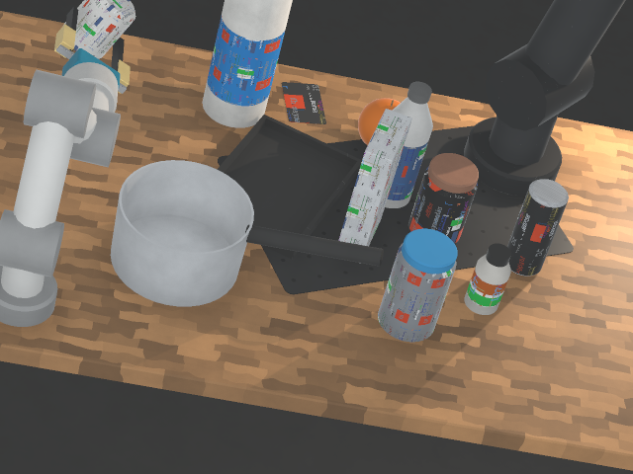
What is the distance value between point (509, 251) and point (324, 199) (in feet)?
0.92

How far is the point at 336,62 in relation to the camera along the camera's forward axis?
14.517ft

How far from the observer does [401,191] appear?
2.81m

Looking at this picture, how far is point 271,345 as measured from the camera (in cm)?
259.5

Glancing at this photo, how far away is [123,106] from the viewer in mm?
2866

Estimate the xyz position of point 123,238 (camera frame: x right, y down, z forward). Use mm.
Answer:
(-239, 2, 2586)

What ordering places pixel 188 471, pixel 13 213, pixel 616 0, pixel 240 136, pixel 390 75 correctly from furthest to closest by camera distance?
pixel 390 75, pixel 188 471, pixel 240 136, pixel 616 0, pixel 13 213

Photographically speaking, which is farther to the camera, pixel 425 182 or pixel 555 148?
pixel 555 148

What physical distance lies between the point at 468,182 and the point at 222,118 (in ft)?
1.23

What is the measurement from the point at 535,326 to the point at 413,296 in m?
0.21

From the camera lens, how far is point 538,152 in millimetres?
2888

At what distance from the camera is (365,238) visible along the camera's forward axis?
106.44 inches

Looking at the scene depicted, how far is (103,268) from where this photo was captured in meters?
2.63

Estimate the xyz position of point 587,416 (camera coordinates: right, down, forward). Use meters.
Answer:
(0.338, 0.224, 2.618)

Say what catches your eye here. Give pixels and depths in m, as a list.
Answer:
- can (536,226): 2.716 m

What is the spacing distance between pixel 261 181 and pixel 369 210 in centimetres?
19.8

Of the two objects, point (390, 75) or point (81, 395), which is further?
point (390, 75)

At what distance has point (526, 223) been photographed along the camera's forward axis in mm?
2723
